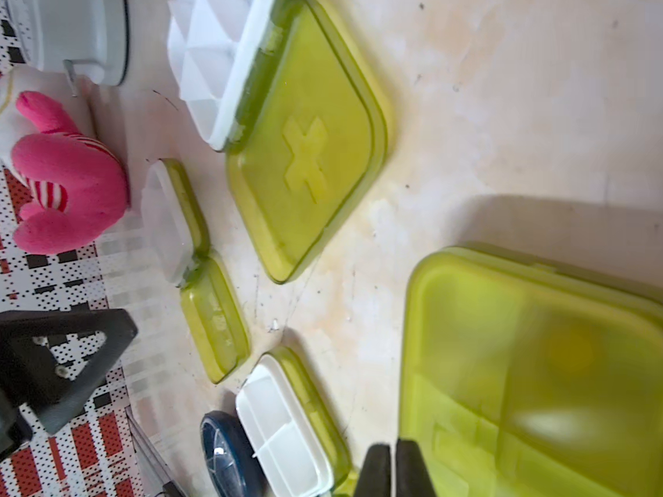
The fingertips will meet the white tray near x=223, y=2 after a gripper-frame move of 6.6 centimetres left, 10.2 centimetres up and 11.5 centimetres forward.
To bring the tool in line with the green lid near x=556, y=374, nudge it right.
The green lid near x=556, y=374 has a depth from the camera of 8.3 centimetres.
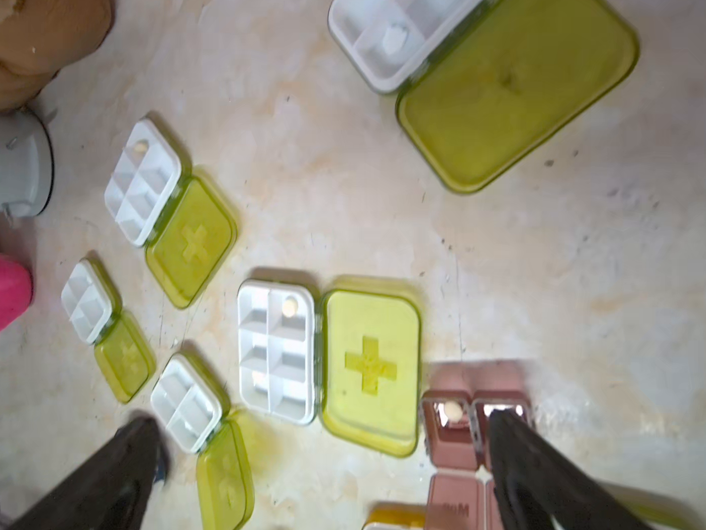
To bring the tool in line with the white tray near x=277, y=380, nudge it left.
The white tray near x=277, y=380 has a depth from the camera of 24.8 centimetres.
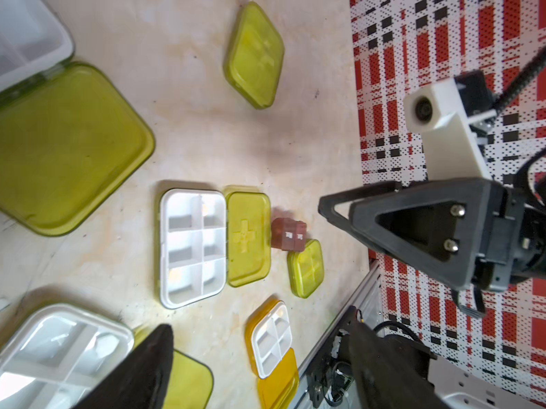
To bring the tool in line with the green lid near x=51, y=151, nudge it left.
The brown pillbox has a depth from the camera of 30.3 centimetres.
